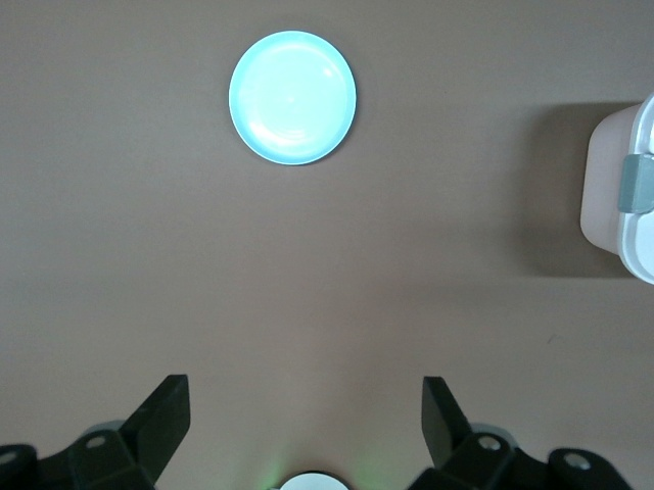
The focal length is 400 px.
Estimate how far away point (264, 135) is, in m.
0.592
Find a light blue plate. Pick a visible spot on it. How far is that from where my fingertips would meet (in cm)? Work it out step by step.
Where the fingertips would meet: at (305, 399), depth: about 16.4 cm
Light blue plate: at (291, 87), depth: about 57.9 cm
Forward = object depth - fingertip depth = 57.9 - 16.4 = 41.5 cm
Right of the fingertips: about -4.6 cm
Down from the fingertips: about -30.0 cm
Distance = sqrt(forward^2 + right^2 + down^2) = sqrt(41.5^2 + (-4.6)^2 + (-30.0)^2) = 51.4 cm
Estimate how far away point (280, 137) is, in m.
0.593
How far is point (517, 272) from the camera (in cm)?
61.7
